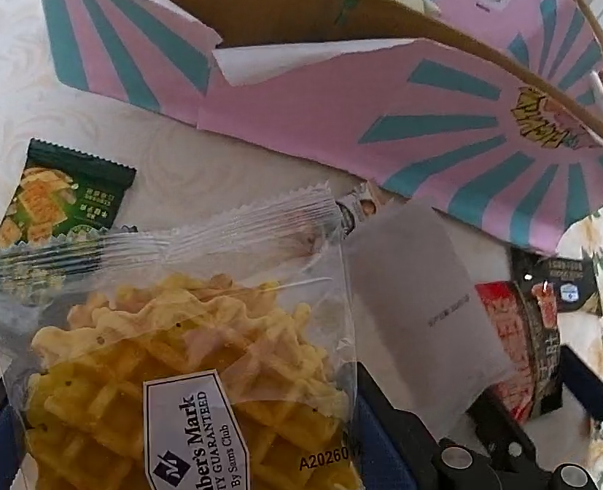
Quick one: how much further out is point (487, 255) than point (258, 245), in m? Number only. 0.112
What is the distance between the camera and point (392, 135), in m? Number only. 0.204
Give me the range from the camera to point (65, 443). Use m. Number only. 0.080
How far off is point (459, 268) from whoever took this picture, in m? Number only. 0.198
If you measured straight from point (392, 135) to point (258, 245) with a ruler, what would you get, in m? Number only. 0.104
